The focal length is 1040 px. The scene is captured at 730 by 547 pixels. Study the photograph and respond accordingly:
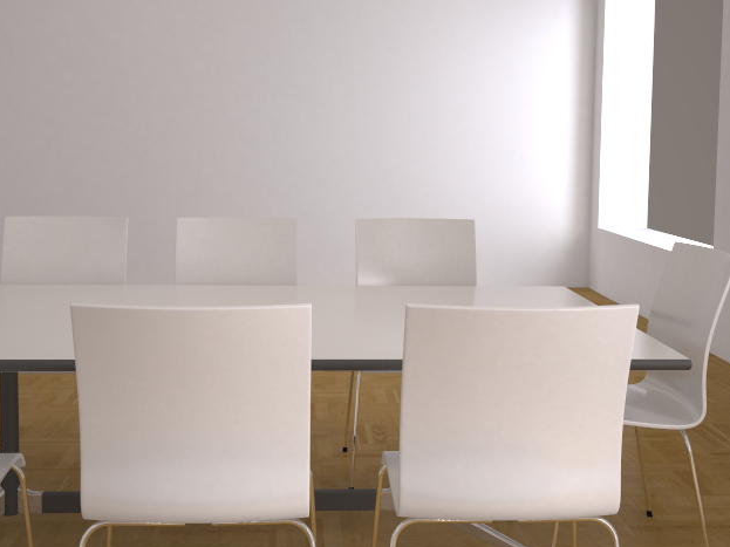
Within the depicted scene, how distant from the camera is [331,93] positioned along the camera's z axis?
8338 millimetres

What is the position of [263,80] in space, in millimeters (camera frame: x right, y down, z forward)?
(-821, -1557, 8292)

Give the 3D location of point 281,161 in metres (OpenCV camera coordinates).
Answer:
(-0.68, -0.91, 8.39)

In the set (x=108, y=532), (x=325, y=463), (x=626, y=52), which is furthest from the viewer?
(x=626, y=52)

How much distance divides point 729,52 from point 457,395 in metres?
4.39

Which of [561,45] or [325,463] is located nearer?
[325,463]

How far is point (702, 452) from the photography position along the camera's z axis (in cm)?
423

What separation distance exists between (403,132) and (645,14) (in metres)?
2.13

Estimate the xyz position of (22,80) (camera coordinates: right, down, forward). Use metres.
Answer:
(-2.72, -1.54, 8.17)

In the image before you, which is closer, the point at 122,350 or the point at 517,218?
the point at 122,350

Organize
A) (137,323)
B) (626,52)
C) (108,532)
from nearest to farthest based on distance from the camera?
(137,323)
(108,532)
(626,52)

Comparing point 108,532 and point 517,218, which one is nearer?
point 108,532

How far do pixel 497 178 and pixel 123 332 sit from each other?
6729mm

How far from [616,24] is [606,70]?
377 millimetres

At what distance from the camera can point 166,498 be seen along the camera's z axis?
7.04 feet

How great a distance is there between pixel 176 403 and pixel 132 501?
0.23 m

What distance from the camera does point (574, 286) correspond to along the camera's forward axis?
28.5 ft

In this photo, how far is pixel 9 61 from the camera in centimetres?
814

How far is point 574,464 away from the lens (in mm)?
2206

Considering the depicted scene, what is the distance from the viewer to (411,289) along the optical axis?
363cm

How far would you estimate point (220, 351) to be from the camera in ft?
6.77

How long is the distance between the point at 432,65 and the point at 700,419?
581cm

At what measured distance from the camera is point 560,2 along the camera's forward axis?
8.36m
